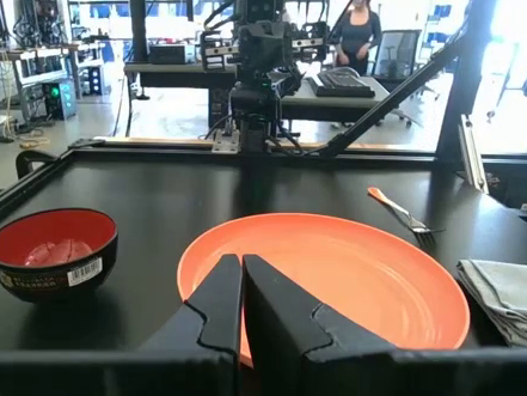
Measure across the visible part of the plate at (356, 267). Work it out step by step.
Real span ~ 24.8 cm
Edge pixels: (192, 242), (466, 304)
Span in pixels = sqrt((466 - 192)**2 + (304 - 242)**2) = 281 px
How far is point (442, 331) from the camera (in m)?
0.301
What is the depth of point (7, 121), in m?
4.127
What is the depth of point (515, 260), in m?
0.434
